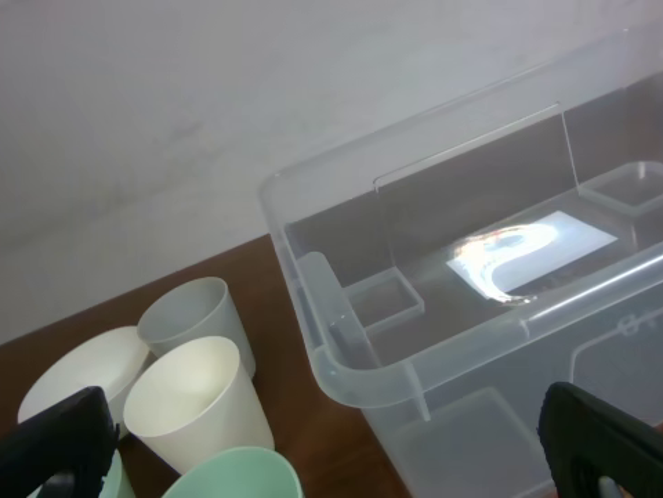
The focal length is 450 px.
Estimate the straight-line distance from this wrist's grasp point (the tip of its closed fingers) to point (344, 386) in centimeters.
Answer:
5.6

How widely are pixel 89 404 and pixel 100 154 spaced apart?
1.792 ft

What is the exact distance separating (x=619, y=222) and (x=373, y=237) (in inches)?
8.47

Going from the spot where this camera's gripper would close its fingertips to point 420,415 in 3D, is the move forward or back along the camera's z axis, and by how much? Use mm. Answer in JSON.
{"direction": "forward", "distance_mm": 75}

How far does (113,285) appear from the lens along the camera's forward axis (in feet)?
2.05

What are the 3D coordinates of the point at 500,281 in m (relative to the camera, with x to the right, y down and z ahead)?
(0.142, 0.027, 0.375)

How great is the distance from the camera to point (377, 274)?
1.433 ft

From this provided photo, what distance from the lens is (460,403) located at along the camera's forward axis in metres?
0.17

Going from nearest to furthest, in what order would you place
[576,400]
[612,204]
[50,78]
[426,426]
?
1. [576,400]
2. [426,426]
3. [612,204]
4. [50,78]

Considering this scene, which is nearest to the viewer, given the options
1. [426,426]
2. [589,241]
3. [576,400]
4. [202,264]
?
[576,400]

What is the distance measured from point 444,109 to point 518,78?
73mm

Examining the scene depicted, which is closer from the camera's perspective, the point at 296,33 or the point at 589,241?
the point at 589,241

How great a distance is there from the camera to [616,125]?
1.399ft

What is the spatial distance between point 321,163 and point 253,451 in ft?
0.80

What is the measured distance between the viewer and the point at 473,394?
174 millimetres

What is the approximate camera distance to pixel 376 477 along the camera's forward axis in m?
0.27

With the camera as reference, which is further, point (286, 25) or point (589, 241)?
point (286, 25)

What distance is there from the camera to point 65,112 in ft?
1.74

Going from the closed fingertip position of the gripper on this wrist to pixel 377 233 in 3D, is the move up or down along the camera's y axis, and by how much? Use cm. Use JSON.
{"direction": "up", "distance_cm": 4.9}

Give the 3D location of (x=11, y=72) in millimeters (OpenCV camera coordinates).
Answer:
(-364, -200, 505)

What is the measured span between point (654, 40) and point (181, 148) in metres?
0.51

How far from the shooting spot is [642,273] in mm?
144

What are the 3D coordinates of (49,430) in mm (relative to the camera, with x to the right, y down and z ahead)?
(-47, 31, 75)

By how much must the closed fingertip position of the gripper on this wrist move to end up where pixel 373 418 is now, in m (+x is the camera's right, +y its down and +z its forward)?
(0.017, 0.030, 0.073)

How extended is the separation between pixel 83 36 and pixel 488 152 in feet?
1.51

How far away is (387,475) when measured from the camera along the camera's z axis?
26.9 centimetres

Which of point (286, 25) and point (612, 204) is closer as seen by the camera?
point (612, 204)
